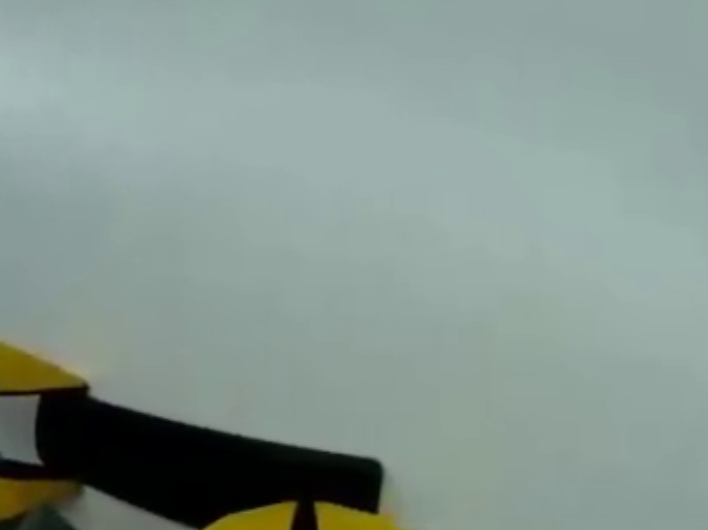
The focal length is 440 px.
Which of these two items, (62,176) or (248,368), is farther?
(62,176)

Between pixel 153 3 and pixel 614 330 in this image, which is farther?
pixel 153 3

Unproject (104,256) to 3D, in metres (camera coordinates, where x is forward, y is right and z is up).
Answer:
(0.178, -0.115, 0.005)

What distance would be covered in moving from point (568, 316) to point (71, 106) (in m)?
0.281

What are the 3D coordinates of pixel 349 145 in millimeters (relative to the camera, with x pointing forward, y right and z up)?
(166, -1, 47)

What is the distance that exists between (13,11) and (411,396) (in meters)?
0.510

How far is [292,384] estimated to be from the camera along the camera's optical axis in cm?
14.7

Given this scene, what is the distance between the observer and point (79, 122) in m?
0.208

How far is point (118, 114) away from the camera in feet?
0.660

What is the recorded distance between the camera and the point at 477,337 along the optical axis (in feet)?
0.457

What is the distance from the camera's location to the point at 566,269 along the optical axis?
0.139 meters

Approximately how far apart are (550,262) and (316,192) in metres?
0.089

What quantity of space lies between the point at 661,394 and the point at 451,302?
86 millimetres

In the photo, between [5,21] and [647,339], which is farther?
[5,21]

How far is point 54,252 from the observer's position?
186mm

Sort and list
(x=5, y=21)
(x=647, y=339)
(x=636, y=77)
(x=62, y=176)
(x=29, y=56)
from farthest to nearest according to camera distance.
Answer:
(x=5, y=21) → (x=29, y=56) → (x=62, y=176) → (x=636, y=77) → (x=647, y=339)

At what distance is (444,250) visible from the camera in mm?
149

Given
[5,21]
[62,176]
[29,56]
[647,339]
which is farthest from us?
[5,21]

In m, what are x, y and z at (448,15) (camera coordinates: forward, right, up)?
(0.174, 0.046, 0.114)

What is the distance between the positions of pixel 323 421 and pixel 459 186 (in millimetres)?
95

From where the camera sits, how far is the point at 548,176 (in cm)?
14.8

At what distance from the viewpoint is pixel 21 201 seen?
0.203m

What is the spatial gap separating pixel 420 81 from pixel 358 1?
2.43 inches
